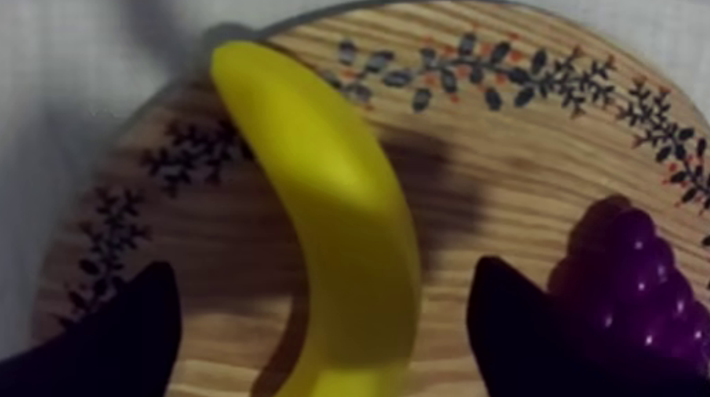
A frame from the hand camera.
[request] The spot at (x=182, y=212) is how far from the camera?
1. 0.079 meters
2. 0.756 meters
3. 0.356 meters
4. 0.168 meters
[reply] 4.
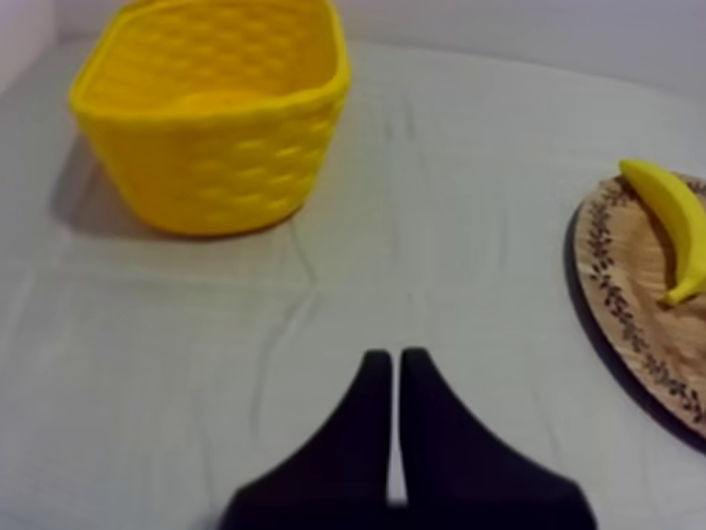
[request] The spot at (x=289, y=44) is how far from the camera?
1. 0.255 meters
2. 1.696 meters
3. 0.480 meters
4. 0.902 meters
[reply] 3.
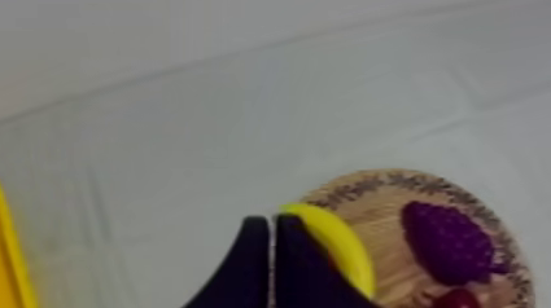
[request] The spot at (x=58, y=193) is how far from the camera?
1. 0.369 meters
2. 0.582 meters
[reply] 2.
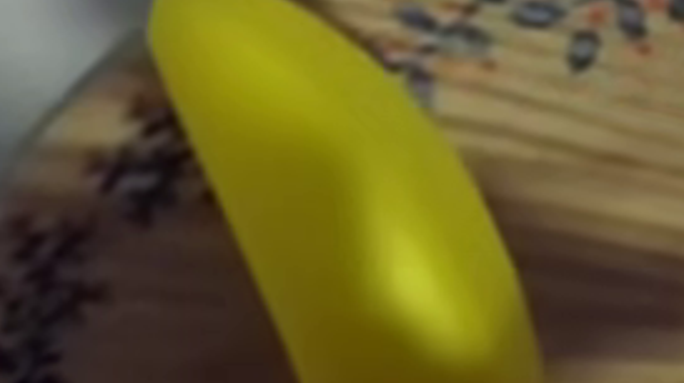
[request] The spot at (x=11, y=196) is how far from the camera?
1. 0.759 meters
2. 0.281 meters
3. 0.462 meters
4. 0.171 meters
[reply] 4.
